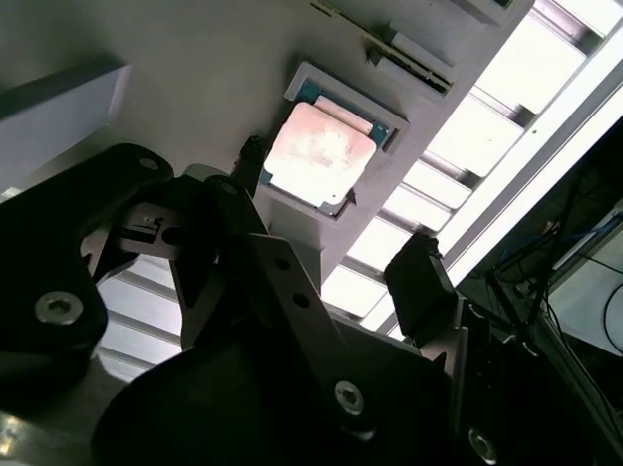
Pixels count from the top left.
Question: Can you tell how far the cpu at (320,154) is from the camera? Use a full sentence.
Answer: Measured from the camera, the cpu at (320,154) is 184 mm away.

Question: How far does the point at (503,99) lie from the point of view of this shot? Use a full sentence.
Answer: The depth at the point at (503,99) is 192 mm.

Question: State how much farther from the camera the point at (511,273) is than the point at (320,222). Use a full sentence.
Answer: The depth offset of the point at (511,273) relative to the point at (320,222) is 1009 mm.

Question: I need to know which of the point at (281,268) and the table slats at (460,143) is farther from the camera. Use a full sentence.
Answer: Comparing how far the point at (281,268) and the table slats at (460,143) are from the camera, the farther is the table slats at (460,143).

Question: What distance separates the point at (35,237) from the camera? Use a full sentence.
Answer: The estimated depth of the point at (35,237) from the camera is 68 mm.

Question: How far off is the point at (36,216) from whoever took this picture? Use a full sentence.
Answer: From the viewpoint of this photo, the point at (36,216) is 72 mm away.

